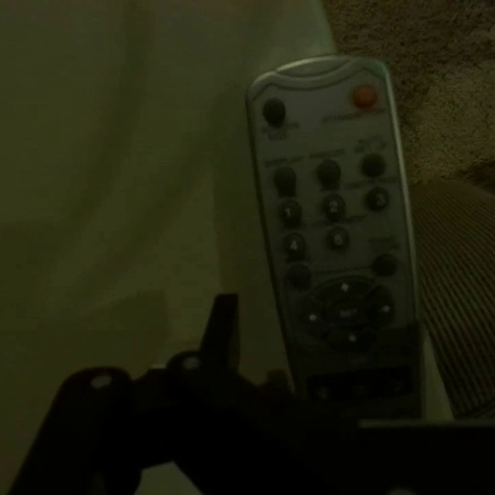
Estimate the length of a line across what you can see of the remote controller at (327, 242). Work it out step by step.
Physical size ≈ 4.4 cm
Opposite edges: (267, 251), (411, 231)
Size in the image = √((411 - 267)² + (251 - 231)²) = 145 px
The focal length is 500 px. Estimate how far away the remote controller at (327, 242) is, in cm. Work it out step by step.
Depth = focal length · physical size / size in the image = 500 · 4.4 / 145 = 15.2 cm
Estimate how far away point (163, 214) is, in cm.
17.1
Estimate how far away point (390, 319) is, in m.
0.16
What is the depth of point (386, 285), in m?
0.16
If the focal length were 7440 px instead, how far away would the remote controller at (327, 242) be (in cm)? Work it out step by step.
Depth = focal length · physical size / size in the image = 7440 · 4.4 / 145 = 225.8 cm
